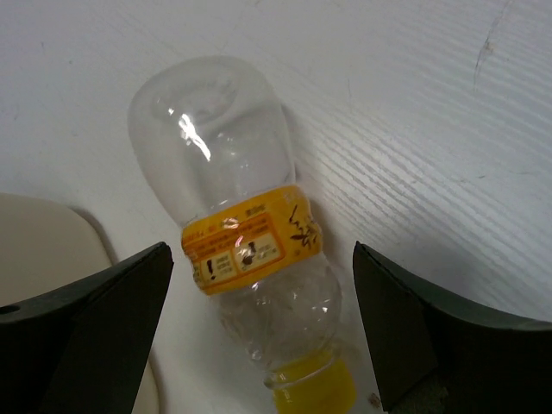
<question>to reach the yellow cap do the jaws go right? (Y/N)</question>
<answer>Y.</answer>
